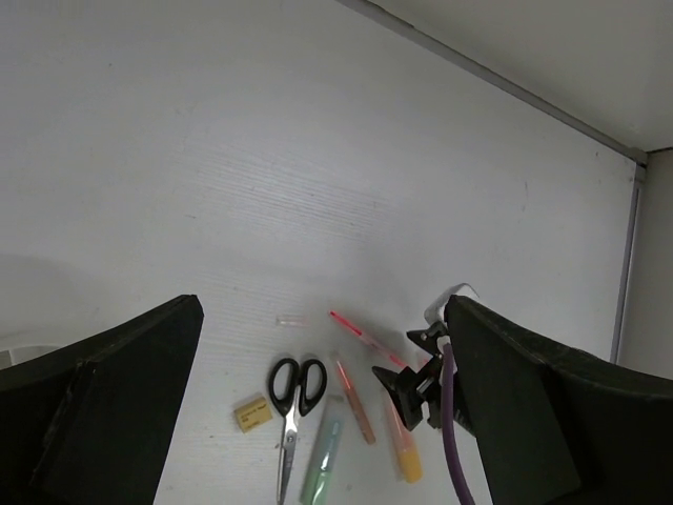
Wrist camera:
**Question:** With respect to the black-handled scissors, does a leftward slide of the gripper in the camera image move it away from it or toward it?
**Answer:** toward it

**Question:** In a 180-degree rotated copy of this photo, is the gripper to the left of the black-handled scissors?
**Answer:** yes

